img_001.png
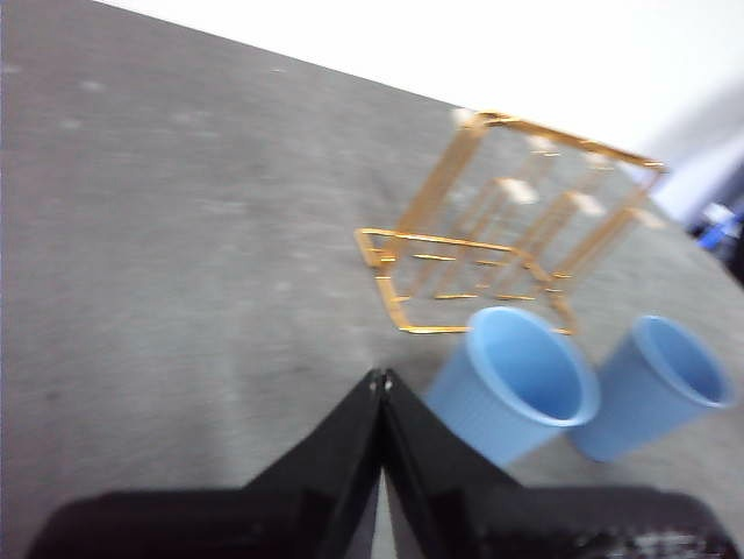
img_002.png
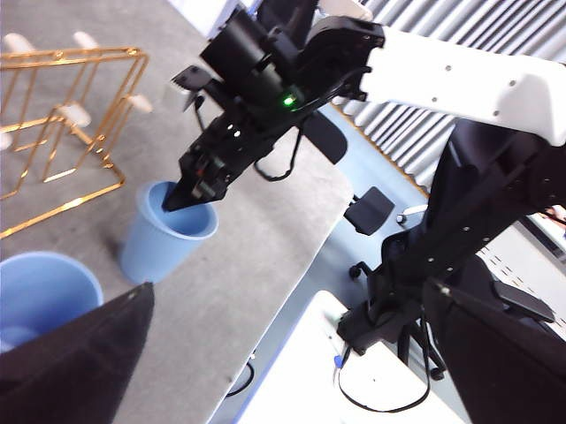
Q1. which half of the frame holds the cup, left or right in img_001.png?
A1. right

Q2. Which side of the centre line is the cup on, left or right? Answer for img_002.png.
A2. left

